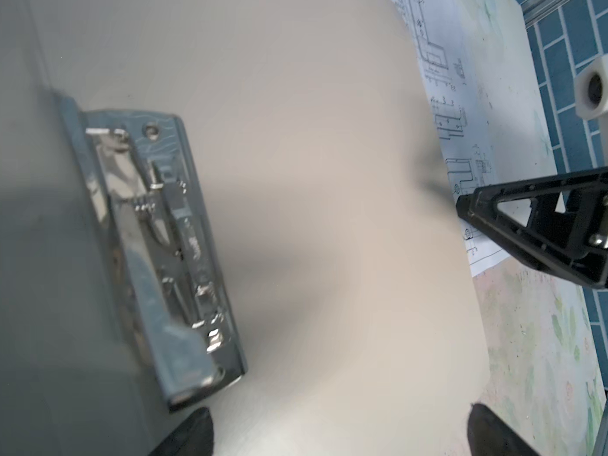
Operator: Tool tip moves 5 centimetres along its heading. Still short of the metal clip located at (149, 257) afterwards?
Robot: No
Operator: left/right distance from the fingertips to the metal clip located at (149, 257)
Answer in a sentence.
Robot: Lining my fingers up with the metal clip located at (149, 257) takes a sideways move of 2.5 inches to the left.
